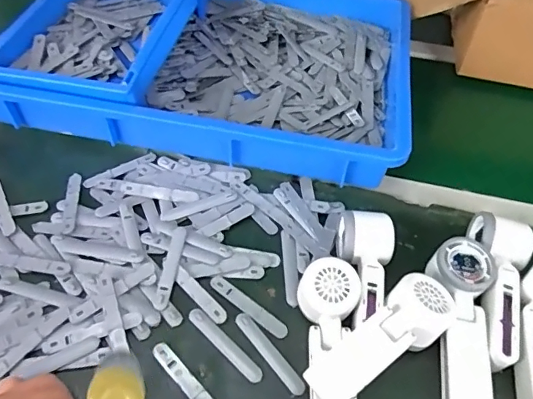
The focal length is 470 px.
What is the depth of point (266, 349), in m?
0.47
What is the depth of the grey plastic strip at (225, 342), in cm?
47.9
